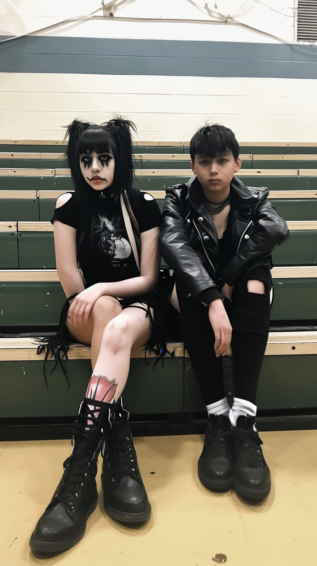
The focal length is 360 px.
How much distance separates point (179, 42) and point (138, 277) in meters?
3.08

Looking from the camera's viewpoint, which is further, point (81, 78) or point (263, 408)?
point (81, 78)

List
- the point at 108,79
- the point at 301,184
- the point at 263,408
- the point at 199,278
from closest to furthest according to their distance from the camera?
the point at 199,278
the point at 263,408
the point at 301,184
the point at 108,79

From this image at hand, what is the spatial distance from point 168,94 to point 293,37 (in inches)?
49.7

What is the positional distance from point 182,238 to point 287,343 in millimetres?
420

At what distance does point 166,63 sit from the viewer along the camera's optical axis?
3.24 metres

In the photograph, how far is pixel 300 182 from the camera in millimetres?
2119

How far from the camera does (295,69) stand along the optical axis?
335cm

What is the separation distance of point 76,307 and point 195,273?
1.00 ft

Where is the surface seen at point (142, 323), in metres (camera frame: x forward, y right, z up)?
(0.91, -0.04, -0.10)

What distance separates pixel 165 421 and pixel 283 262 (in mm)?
770

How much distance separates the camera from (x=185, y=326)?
934 mm

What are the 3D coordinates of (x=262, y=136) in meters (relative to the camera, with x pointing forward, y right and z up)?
(3.41, 0.97, 1.38)

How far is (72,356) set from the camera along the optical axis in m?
0.98

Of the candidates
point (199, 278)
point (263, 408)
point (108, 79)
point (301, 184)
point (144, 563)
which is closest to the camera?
point (144, 563)

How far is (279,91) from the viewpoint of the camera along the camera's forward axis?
3.37 metres

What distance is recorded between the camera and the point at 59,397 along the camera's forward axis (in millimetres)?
992

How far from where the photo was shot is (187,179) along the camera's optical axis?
2.05 m

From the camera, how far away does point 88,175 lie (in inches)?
37.3

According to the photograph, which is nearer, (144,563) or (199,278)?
(144,563)

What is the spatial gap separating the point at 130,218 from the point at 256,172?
1335 millimetres

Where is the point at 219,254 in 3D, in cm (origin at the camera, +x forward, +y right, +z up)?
(102, 17, 8)

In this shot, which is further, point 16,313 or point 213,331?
point 16,313
